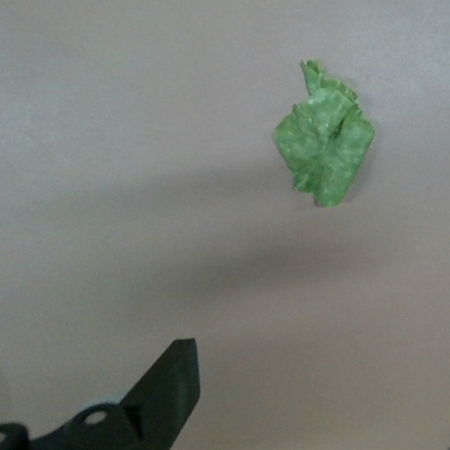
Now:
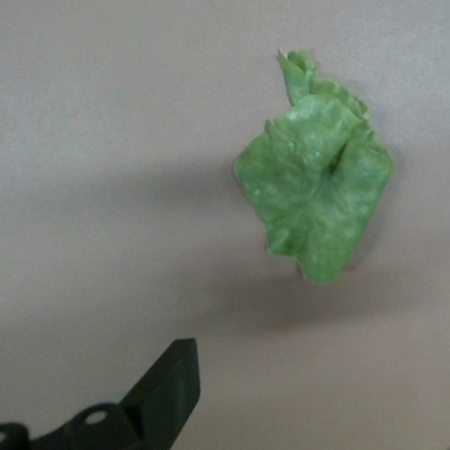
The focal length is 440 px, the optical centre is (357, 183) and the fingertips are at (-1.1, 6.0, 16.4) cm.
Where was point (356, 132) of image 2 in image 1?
[350, 111]
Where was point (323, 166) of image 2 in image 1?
[330, 132]
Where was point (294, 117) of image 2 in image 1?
[312, 102]
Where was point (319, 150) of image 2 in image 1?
[328, 122]
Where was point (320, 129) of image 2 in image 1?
[328, 110]
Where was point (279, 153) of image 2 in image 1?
[302, 125]
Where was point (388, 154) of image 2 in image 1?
[371, 125]
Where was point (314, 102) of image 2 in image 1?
[324, 92]
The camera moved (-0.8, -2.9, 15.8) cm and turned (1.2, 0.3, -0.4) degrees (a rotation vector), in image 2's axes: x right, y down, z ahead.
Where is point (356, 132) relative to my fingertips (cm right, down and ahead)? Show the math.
In image 1: (350, 111)
Lens distortion: small, but there's too little parallax to triangulate reliably
Estimated depth ≈ 26.3 cm
Right of the camera = (x - centre x) * depth / focal length = (356 - 357) * 26.3 / 440 = -0.1 cm
Down from the camera = (y - centre y) * depth / focal length = (132 - 183) * 26.3 / 440 = -3.0 cm
From the fingertips = (right, down, depth) - fingertips = (-0.1, -3.0, 26.3) - (-1.1, 6.0, 16.4) = (1.0, -9.0, 9.9) cm
Would closing now pinch that exact spot? no
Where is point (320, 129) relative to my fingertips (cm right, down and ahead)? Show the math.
In image 1: (328, 110)
Lens distortion: small, but there's too little parallax to triangulate reliably
Estimated depth ≈ 25.5 cm
Right of the camera = (x - centre x) * depth / focal length = (320 - 357) * 25.5 / 440 = -2.1 cm
Down from the camera = (y - centre y) * depth / focal length = (129 - 183) * 25.5 / 440 = -3.1 cm
From the fingertips = (right, down, depth) - fingertips = (-2.1, -3.1, 25.5) - (-1.1, 6.0, 16.4) = (-1.0, -9.1, 9.1) cm
Would closing now pinch that exact spot? no
